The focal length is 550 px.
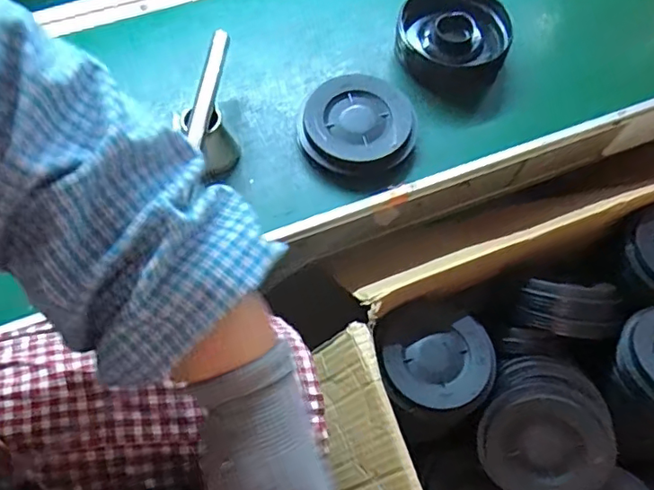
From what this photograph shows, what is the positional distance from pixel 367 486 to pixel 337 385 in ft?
0.309

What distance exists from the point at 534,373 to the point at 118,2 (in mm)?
621

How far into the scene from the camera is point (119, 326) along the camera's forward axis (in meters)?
0.234

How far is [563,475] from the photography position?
51.6 cm

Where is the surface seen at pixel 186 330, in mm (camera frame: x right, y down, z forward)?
(-62, 38, 239)

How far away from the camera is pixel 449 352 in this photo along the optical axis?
0.553 m

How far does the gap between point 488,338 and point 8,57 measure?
0.477m

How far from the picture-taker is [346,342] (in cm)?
52.7

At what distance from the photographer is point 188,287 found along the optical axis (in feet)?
0.782

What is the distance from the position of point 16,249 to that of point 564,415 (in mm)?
476

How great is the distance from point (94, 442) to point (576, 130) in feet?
1.766

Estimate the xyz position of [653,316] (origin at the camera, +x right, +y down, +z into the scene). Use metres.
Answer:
(0.341, 0.075, 0.569)

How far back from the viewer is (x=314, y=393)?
1.272 feet

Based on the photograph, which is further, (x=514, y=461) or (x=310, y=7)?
(x=310, y=7)

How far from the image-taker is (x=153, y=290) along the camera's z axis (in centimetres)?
23.5

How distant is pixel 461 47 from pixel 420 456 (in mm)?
456

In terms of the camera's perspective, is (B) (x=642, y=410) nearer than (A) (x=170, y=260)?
No

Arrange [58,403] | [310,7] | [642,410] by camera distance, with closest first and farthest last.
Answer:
1. [58,403]
2. [642,410]
3. [310,7]

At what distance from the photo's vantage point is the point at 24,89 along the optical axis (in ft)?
0.719

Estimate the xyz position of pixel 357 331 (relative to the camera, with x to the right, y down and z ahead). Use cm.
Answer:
(3.0, 8.3, 52.2)

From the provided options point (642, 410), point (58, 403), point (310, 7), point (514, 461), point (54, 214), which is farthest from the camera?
point (310, 7)

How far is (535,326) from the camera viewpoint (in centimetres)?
57.1

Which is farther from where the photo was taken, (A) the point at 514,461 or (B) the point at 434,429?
(B) the point at 434,429
